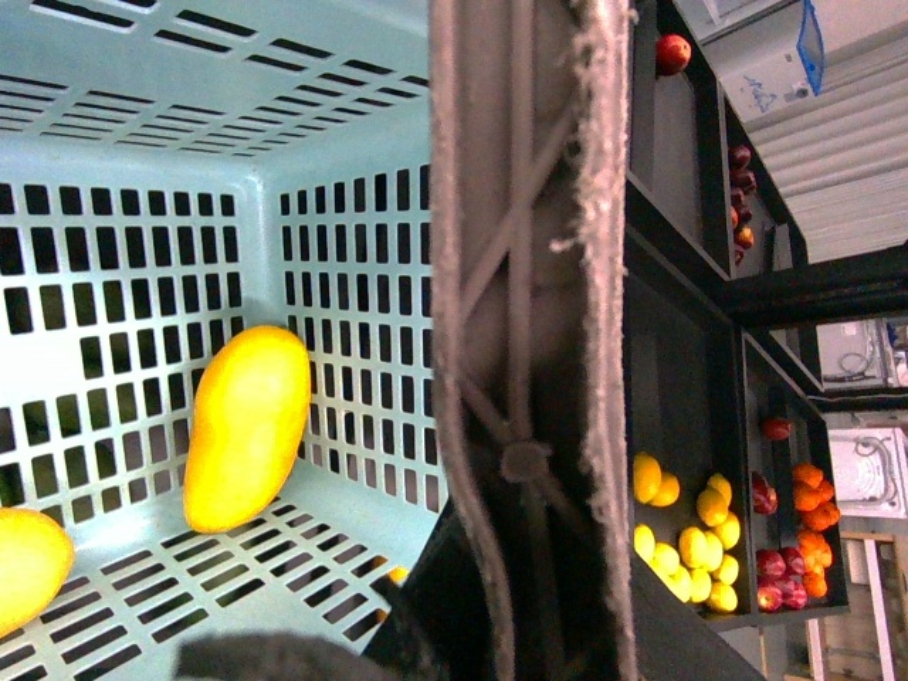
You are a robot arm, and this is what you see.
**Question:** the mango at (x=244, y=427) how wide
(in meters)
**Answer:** 0.06 meters.

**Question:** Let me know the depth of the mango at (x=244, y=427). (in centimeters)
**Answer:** 30 centimeters.

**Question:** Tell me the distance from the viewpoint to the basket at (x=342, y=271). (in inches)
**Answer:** 12 inches.

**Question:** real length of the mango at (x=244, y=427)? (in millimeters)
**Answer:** 112 millimeters.

